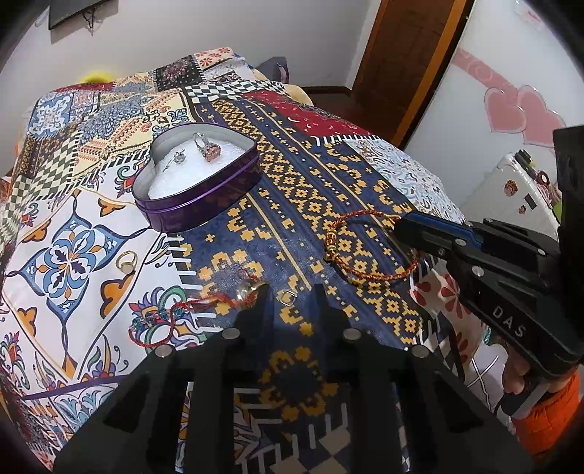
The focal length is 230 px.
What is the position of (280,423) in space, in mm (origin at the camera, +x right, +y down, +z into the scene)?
(-6, 96, 84)

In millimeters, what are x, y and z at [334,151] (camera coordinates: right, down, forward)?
(42, -85, 213)

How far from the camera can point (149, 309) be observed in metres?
0.12

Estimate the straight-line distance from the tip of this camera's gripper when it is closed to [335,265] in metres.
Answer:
0.04

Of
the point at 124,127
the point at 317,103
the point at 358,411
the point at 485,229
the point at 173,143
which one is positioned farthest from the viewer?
the point at 317,103

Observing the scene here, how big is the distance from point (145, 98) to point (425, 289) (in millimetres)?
420

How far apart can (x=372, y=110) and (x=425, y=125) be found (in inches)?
39.57

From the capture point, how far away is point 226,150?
6.73 inches

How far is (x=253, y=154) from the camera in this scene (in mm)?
158

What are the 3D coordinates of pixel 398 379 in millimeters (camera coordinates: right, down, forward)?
(35, 49, 58)

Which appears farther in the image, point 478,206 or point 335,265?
point 478,206

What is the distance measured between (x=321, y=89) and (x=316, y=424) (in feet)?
7.21

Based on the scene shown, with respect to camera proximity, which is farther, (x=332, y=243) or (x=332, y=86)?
(x=332, y=86)

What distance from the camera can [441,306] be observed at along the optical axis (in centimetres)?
13.6

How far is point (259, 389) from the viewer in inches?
3.75

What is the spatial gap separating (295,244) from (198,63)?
66.9cm

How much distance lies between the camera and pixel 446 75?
648 millimetres

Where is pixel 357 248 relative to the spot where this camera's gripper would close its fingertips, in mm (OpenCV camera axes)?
(45, -25, 20)

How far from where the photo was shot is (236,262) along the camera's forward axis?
0.14m

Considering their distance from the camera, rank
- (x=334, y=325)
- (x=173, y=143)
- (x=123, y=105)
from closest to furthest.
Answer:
(x=334, y=325) < (x=173, y=143) < (x=123, y=105)

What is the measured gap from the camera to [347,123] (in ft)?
0.92

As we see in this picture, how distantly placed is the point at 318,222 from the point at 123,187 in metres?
0.19

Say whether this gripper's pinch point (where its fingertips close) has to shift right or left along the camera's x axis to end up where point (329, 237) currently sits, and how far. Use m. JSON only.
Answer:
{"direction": "right", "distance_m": 0.025}

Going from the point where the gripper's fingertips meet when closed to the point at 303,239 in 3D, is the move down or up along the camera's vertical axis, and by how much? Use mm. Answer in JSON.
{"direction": "up", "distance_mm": 32}

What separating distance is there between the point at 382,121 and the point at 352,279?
1.99 m

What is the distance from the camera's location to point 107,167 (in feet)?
0.56

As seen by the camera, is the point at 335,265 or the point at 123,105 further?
the point at 123,105
